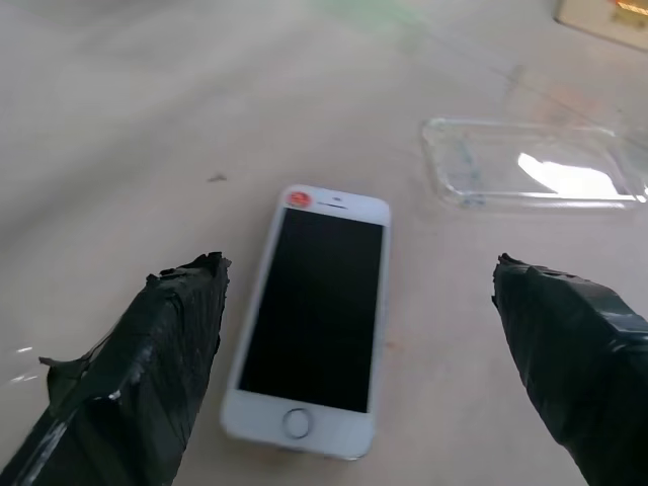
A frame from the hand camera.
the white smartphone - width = 53 millimetres
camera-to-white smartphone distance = 143 millimetres
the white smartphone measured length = 112 millimetres
